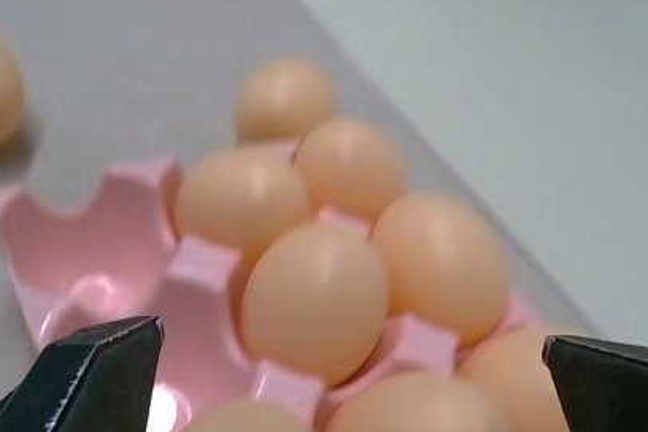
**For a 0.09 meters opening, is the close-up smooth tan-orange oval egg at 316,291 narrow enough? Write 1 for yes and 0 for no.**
1

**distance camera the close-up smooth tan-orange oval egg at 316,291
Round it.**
Its depth is about 17 centimeters.

